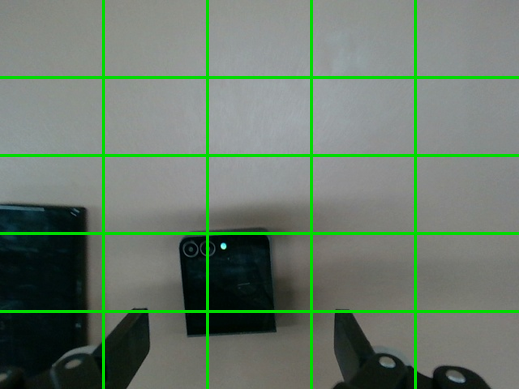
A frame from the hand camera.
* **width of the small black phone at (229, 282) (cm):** 6.8
